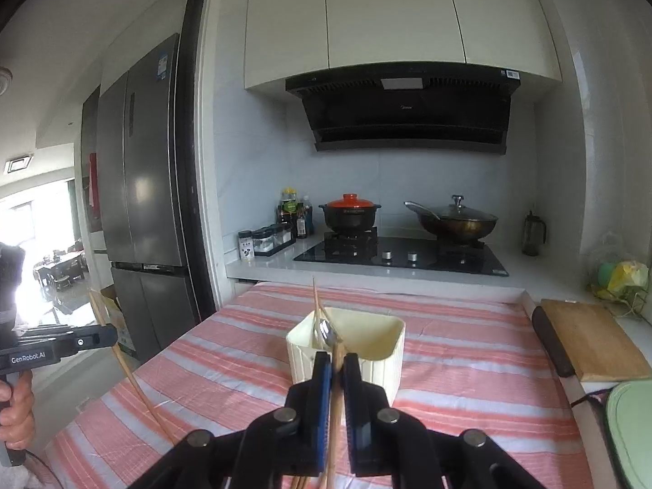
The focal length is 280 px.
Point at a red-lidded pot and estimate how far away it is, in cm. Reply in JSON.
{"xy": [348, 214], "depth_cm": 101.3}
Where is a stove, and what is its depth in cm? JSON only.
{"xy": [366, 247], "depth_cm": 105.8}
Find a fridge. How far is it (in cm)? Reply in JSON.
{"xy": [156, 292], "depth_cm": 113.1}
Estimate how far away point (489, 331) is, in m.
0.584
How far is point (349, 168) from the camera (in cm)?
126.8
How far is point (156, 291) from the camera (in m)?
1.128
